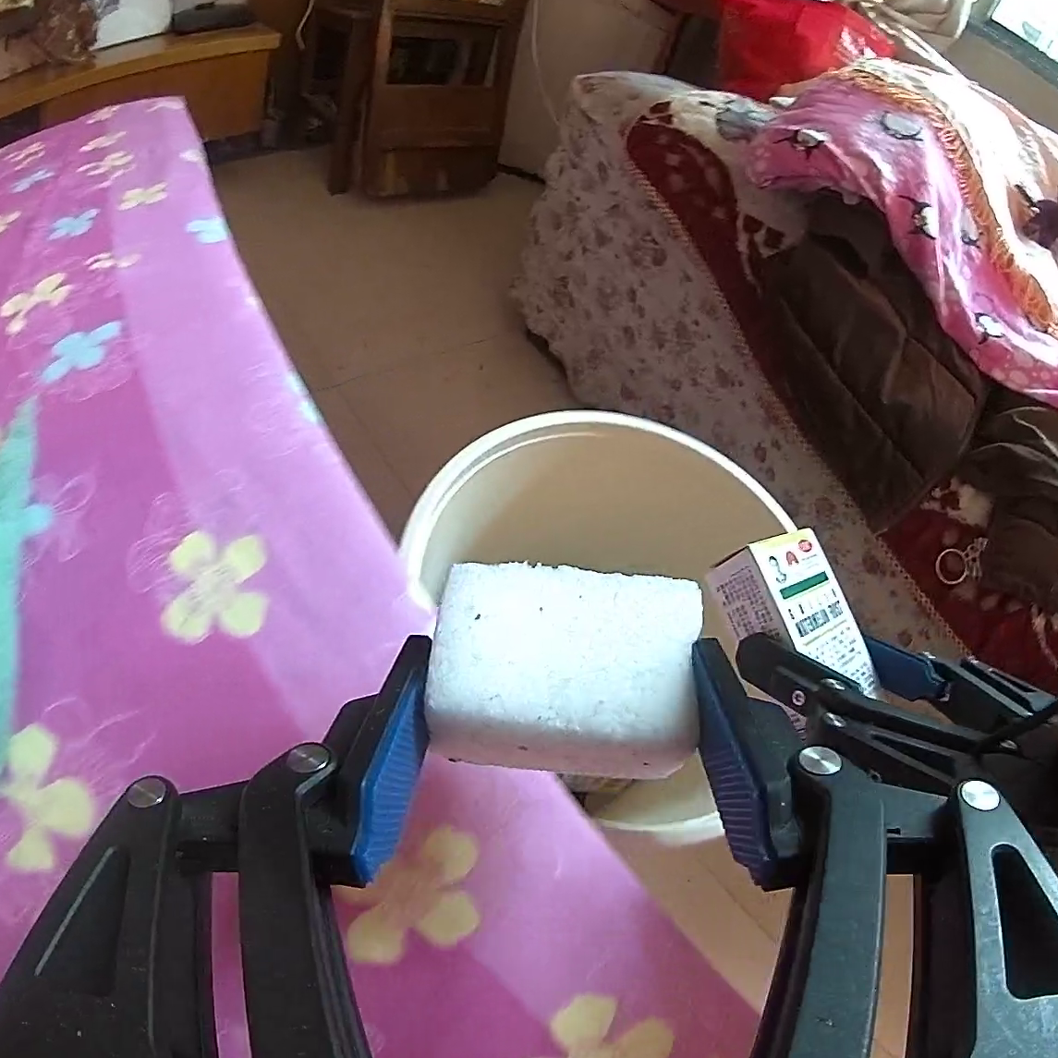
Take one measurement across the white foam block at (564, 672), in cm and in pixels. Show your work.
Actual size: about 4.2 cm
Opposite edges: (557, 770), (573, 569)
Apparent size = sqrt((573 - 557)^2 + (770 - 569)^2) = 202 px
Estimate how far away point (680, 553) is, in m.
0.435
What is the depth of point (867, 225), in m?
0.423
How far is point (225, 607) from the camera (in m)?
0.150
